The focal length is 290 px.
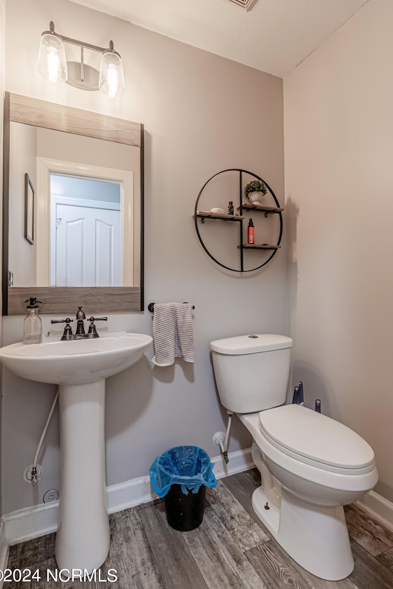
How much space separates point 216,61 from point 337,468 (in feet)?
6.85

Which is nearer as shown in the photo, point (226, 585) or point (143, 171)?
point (226, 585)

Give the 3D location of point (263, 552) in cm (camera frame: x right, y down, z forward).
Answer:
(27, 105, 118)

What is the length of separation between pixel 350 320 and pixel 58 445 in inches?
60.2

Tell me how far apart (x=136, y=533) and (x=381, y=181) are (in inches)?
76.0

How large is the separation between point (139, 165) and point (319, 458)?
1.48 metres

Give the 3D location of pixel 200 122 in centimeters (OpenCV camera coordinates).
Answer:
(2, -96, 165)

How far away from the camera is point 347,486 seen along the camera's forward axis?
0.98 m

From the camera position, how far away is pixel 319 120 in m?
1.68

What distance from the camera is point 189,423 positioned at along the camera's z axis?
160 centimetres

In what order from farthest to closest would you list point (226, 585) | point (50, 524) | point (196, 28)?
point (196, 28)
point (50, 524)
point (226, 585)

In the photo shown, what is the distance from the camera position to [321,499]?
1.05 meters

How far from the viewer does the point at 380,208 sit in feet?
4.53

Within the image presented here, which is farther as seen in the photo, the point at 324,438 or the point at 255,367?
the point at 255,367

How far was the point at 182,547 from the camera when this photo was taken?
1.21 metres

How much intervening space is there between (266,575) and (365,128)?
1.96 metres

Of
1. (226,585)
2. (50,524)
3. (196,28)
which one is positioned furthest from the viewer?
(196,28)

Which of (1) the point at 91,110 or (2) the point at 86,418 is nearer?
(2) the point at 86,418

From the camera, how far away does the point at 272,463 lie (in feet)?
3.80

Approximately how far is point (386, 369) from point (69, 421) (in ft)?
4.55

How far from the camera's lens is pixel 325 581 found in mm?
1065

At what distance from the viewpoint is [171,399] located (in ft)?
5.11

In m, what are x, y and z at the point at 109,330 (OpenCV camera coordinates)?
(-0.42, 0.18, 1.42)
